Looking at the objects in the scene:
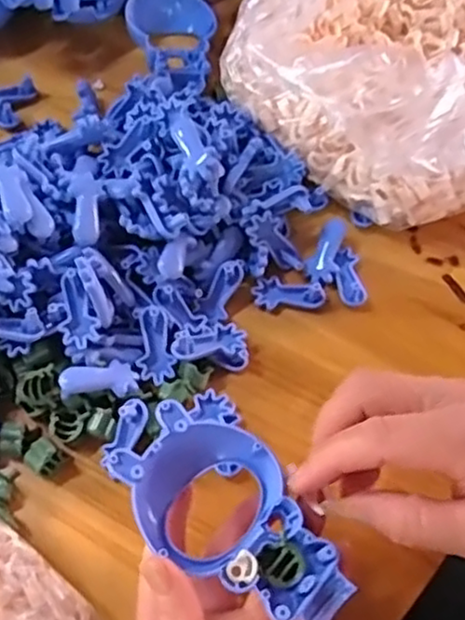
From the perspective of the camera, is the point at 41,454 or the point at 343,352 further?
the point at 343,352

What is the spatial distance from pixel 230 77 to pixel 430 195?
0.452 feet

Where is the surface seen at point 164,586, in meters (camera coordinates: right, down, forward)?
(-0.025, 0.102, 0.253)

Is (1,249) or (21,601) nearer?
(21,601)

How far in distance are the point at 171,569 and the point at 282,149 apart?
25.3 cm

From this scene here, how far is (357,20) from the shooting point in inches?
17.39

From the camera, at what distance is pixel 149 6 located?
0.48 metres

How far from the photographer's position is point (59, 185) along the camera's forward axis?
36.5cm

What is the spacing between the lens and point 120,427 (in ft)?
1.13

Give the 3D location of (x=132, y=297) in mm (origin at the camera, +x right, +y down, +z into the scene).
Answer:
(-54, -7, 370)

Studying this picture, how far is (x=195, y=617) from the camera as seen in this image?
0.25 metres

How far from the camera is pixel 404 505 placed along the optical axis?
0.868 ft

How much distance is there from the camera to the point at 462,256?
403mm

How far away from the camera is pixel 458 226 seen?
1.352 feet

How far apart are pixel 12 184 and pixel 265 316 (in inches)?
5.95

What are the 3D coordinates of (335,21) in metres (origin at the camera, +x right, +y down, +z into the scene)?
(0.062, -0.175, 0.426)

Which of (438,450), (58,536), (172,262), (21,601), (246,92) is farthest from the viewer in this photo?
(246,92)

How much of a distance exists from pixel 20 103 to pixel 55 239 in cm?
14.8

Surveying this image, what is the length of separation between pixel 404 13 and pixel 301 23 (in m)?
0.08

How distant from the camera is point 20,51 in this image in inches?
19.79

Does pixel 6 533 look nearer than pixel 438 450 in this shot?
No

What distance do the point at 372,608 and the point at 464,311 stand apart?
0.17m

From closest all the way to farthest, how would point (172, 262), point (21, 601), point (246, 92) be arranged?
point (21, 601) → point (172, 262) → point (246, 92)
